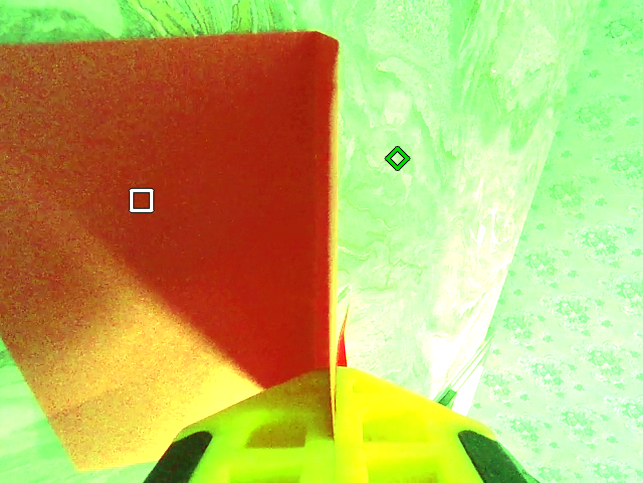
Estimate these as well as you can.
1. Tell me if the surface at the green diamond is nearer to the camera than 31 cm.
yes
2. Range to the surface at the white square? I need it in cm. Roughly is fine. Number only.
9
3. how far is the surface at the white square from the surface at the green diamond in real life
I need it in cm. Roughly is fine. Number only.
13
